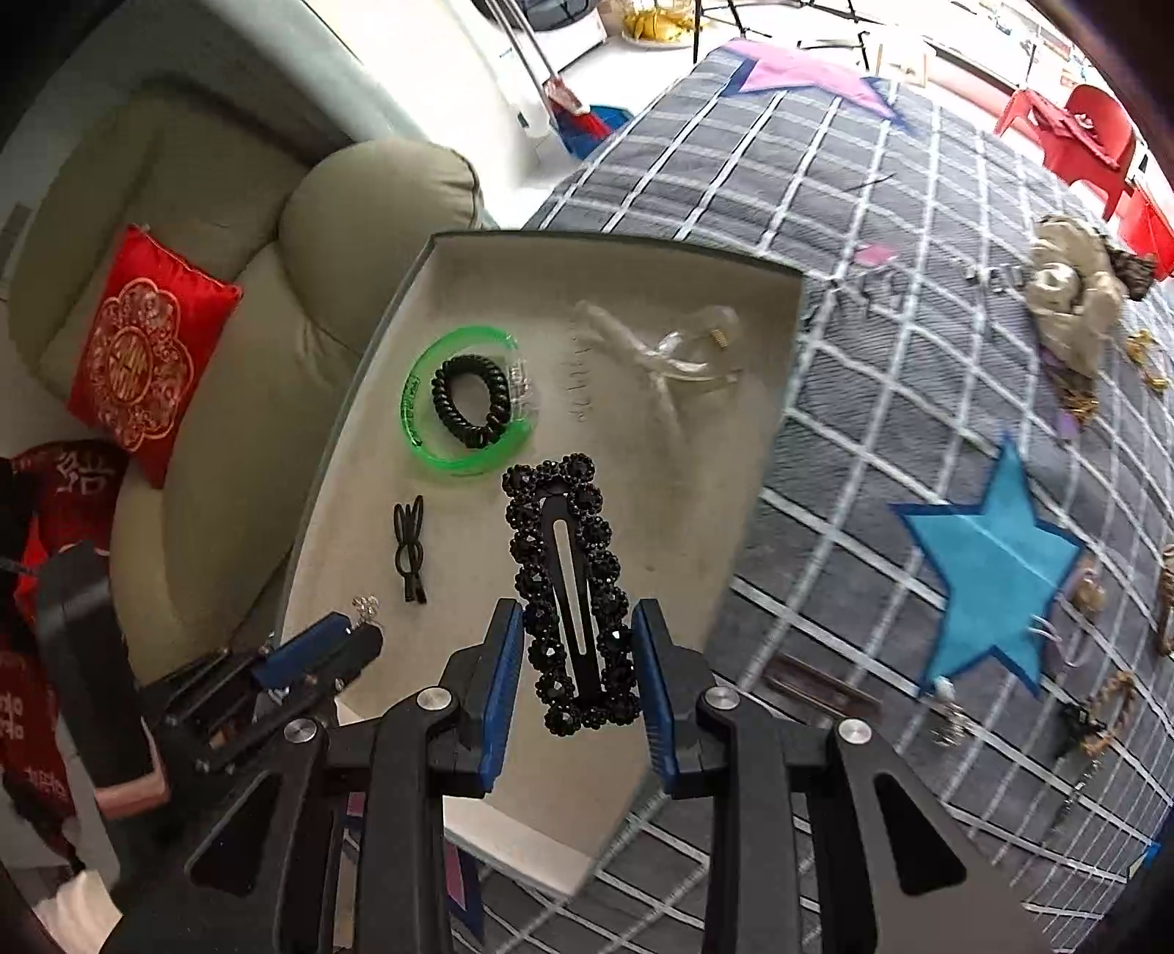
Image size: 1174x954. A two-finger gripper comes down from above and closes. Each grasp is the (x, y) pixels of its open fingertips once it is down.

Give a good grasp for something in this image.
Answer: [[423, 474], [525, 336]]

